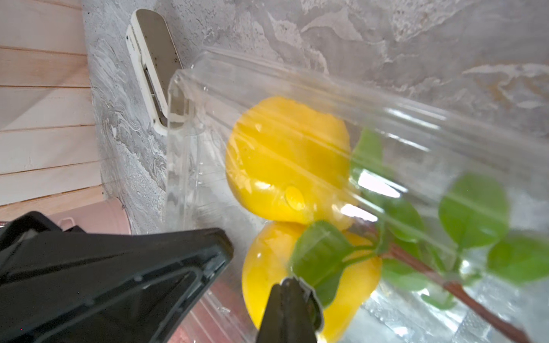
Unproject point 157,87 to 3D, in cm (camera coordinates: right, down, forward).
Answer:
(-10.0, -6.8, 22.1)

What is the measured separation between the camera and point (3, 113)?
1.372 ft

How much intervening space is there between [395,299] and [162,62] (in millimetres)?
242

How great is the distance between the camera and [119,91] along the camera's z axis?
0.364 metres

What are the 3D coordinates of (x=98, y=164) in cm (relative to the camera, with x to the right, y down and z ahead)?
(-35.3, -1.4, 53.7)

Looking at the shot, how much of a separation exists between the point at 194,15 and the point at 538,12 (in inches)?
8.63

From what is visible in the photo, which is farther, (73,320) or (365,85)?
(365,85)

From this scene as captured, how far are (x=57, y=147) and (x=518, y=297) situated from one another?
626 millimetres

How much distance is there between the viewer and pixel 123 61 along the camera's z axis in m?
0.335

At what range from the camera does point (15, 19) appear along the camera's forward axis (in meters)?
0.396

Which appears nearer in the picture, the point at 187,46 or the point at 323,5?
the point at 323,5

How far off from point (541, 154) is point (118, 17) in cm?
41.4

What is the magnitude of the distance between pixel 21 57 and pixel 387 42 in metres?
0.555

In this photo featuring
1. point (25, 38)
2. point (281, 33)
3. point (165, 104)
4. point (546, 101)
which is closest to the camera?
point (546, 101)

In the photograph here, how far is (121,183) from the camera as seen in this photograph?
0.432 meters

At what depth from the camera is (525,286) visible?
99 mm

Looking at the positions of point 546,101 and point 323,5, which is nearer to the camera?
point 546,101

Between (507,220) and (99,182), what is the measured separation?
0.636 meters

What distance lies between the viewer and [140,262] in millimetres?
99

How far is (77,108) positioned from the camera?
485 mm

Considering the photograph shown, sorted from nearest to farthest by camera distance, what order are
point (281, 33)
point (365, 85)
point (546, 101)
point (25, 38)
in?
point (546, 101), point (365, 85), point (281, 33), point (25, 38)

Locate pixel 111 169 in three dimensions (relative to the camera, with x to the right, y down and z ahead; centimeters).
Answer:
(-27.8, -0.6, 45.5)

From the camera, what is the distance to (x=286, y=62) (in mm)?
157
